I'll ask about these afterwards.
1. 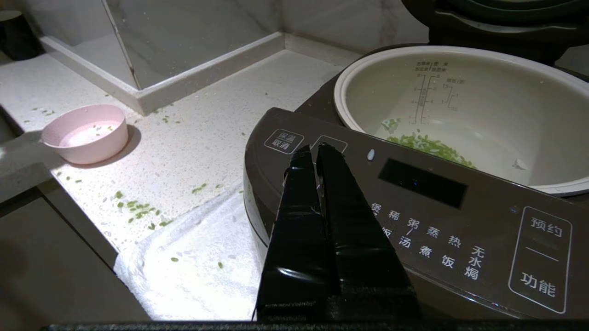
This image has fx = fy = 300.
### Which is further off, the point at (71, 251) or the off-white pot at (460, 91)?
The point at (71, 251)

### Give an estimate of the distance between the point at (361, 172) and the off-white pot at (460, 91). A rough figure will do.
287 mm

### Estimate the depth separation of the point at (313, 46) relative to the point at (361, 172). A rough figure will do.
569 mm

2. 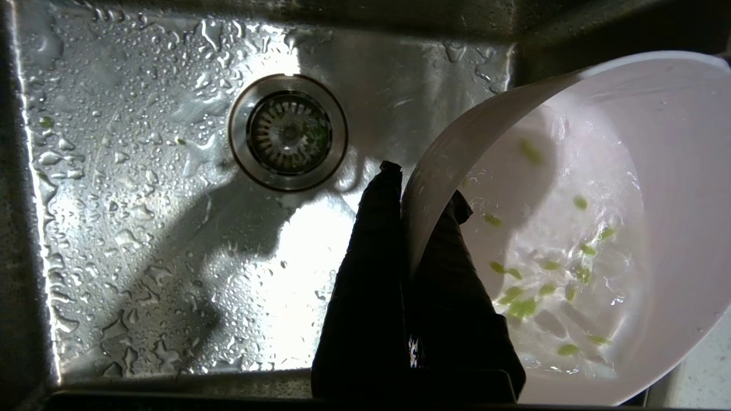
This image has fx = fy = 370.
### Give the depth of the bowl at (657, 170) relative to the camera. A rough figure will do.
161 mm

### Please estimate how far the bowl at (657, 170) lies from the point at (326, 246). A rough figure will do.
321 mm

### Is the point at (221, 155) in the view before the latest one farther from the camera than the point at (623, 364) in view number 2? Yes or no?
Yes

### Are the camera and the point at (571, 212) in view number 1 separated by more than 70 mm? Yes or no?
Yes

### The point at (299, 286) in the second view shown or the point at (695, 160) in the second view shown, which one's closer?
The point at (695, 160) in the second view shown

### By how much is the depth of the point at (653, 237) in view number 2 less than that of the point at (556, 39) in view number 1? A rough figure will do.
128 mm

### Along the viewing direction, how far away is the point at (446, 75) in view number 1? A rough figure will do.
360 mm

